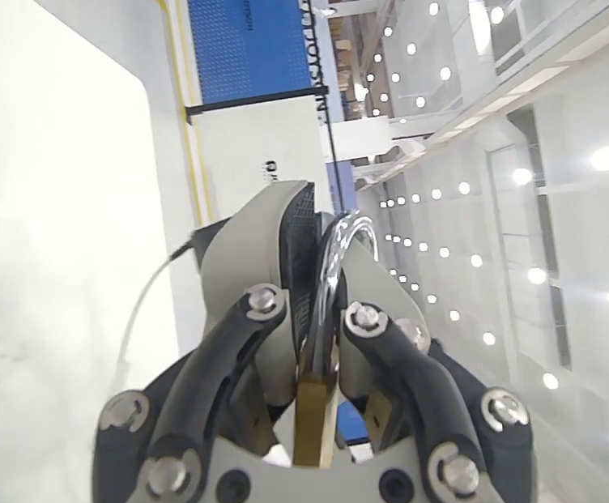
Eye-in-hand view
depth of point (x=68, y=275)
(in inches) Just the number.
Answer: 15.7
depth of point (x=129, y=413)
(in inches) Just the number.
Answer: 3.0
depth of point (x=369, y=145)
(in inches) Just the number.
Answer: 249.0
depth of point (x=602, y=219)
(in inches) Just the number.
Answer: 193.7
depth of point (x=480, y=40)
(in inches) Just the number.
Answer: 215.9
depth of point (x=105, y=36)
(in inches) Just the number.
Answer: 76.5
